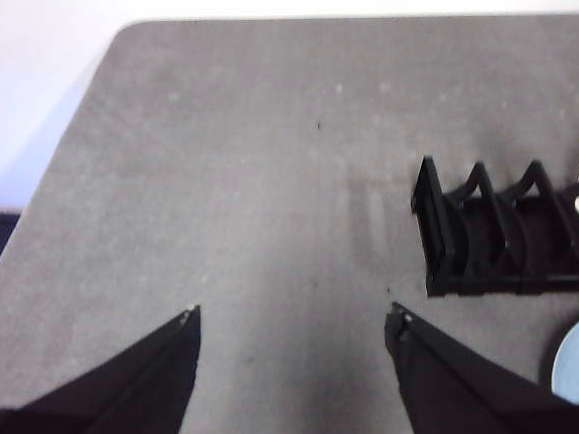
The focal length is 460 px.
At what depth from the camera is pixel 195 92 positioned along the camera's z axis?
0.67 meters

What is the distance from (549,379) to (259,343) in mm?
256

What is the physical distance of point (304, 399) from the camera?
390 mm

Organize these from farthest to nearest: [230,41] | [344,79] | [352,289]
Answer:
[230,41]
[344,79]
[352,289]

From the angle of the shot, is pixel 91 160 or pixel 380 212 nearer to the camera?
pixel 380 212

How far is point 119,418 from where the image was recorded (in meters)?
0.09

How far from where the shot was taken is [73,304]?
0.46 meters

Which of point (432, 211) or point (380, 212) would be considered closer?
point (432, 211)

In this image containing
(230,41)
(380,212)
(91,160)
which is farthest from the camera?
(230,41)

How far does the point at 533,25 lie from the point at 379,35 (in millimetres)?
248

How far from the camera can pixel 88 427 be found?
2.93 inches

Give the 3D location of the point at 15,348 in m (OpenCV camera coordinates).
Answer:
(-0.258, 0.124, 0.433)

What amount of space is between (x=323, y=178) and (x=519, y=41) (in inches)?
16.44

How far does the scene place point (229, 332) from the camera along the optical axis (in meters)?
0.43

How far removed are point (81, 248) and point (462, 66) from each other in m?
0.57

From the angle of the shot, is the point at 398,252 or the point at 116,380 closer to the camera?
the point at 116,380

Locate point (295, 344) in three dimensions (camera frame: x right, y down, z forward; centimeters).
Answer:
(0.6, 11.9, 42.2)

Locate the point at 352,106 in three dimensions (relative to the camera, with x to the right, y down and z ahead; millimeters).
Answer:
(88, -153, 634)

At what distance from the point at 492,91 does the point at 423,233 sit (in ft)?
0.92

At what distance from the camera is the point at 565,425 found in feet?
0.20

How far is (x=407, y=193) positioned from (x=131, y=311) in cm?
32.7

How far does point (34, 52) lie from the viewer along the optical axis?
0.80 meters

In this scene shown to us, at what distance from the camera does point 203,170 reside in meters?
0.57
